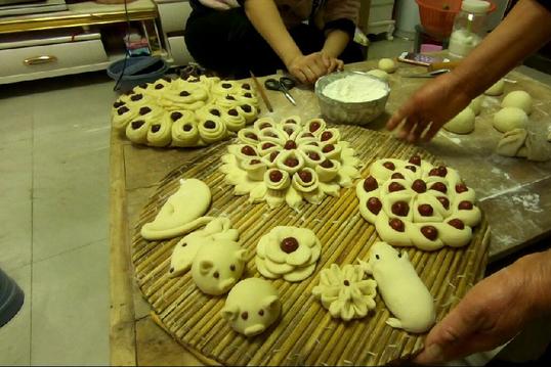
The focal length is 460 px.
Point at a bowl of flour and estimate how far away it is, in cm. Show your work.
Position in the image: (351, 97)
Edges: (316, 95), (388, 97)
Span in the image = √((388 − 316)² + (97 − 95)²) = 72 px
Physical span ≈ 15.0 cm
Depth = focal length × physical span / span in the image = 460 × 15.0 / 72 = 95.8 cm
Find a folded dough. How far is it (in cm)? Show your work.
Position in the image: (180, 212)
Edges: (147, 239), (208, 187)
Span in the image = √((208 − 147)² + (239 − 187)²) = 80 px
Physical span ≈ 12.6 cm
Depth = focal length × physical span / span in the image = 460 × 12.6 / 80 = 72.5 cm
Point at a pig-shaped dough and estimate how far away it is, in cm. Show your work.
Position in the image: (400, 288)
Edges: (374, 243), (425, 330)
Span in the image = √((425 − 374)² + (330 − 243)²) = 101 px
Physical span ≈ 13.9 cm
Depth = focal length × physical span / span in the image = 460 × 13.9 / 101 = 63.3 cm
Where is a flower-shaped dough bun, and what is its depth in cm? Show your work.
Position in the image: (184, 111)
Edges: (112, 118), (257, 105)
Span in the image = √((257 − 112)² + (118 − 105)²) = 146 px
Physical span ≈ 29.3 cm
Depth = focal length × physical span / span in the image = 460 × 29.3 / 146 = 92.3 cm
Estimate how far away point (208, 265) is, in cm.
63.0
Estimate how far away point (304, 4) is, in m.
1.36
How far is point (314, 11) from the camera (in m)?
1.37
